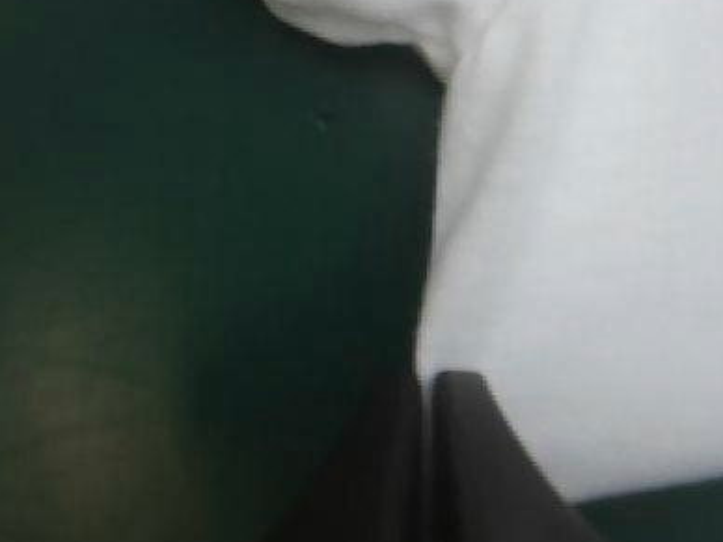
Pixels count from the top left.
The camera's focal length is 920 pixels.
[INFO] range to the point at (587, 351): 0.138 m.
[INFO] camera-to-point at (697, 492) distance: 0.144 m.
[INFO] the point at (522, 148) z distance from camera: 0.136 m.
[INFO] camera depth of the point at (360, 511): 0.085 m.
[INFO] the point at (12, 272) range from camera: 0.154 m.
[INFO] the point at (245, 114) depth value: 0.148 m.
